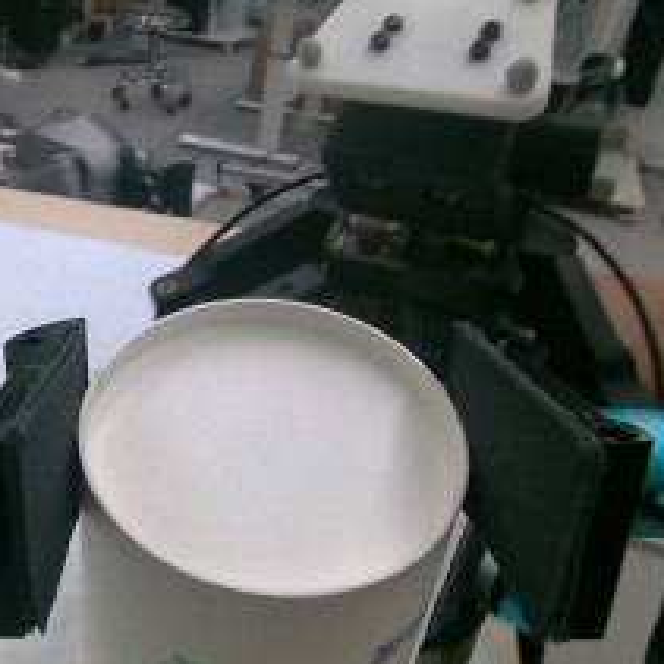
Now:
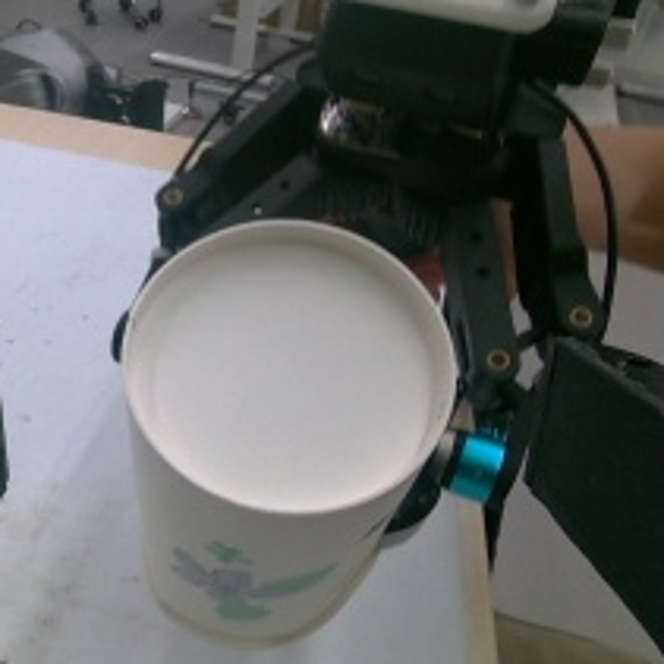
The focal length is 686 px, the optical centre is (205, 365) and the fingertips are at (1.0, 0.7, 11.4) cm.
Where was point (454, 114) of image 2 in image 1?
[460, 223]
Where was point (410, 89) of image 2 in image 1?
[412, 192]
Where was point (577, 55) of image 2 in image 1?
[578, 161]
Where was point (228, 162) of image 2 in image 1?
[225, 261]
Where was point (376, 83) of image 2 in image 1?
[378, 189]
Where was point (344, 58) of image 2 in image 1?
[348, 164]
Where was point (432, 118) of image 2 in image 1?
[439, 230]
